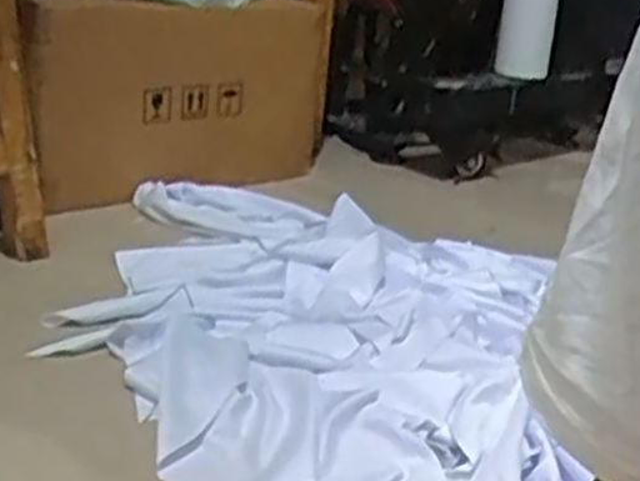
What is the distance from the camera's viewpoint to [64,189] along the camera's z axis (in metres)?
1.141

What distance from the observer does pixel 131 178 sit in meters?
1.236

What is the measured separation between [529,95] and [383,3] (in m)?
0.295

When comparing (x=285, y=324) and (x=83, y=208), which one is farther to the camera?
(x=83, y=208)

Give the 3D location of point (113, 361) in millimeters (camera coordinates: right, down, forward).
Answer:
(-173, 102, 832)

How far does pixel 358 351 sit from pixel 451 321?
0.099m

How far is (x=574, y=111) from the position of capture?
5.278 ft

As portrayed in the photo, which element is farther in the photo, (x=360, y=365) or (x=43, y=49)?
(x=43, y=49)

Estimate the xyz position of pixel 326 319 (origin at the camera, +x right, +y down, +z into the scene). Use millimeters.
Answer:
(6, 70, 874)

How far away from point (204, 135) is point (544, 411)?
0.945 metres

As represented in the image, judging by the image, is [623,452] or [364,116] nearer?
[623,452]

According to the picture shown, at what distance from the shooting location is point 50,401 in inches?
30.82

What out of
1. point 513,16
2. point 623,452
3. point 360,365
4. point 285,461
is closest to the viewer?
point 623,452

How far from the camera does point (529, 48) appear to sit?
1.473m

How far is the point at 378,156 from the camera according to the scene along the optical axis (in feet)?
4.925

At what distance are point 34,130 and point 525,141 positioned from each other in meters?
0.810

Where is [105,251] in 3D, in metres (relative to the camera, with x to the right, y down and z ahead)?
(-0.239, 0.013, 1.110)

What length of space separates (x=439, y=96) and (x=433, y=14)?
17.1 cm

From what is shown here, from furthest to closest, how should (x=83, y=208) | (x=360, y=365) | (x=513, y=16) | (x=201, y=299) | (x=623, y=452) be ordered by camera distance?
(x=513, y=16) → (x=83, y=208) → (x=201, y=299) → (x=360, y=365) → (x=623, y=452)

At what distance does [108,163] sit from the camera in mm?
1182

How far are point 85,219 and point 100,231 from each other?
2.2cm

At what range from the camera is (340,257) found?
0.921 m

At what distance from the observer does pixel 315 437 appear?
722 mm
